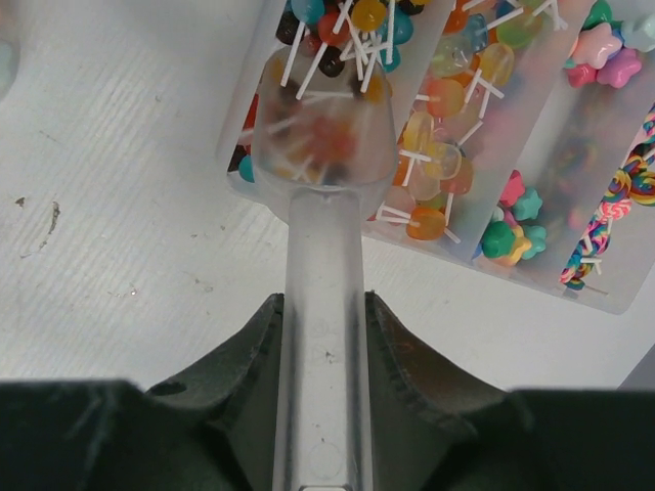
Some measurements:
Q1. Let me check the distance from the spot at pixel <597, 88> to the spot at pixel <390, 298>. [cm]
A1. 19.1

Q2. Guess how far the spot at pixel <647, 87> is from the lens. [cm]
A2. 25.6

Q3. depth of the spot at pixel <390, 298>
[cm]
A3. 30.8

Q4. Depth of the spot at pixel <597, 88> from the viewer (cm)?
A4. 28.2

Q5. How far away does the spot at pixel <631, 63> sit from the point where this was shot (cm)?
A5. 25.8

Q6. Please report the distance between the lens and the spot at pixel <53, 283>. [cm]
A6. 23.8

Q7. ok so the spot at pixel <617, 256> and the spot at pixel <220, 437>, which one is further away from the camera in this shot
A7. spot at pixel <617, 256>

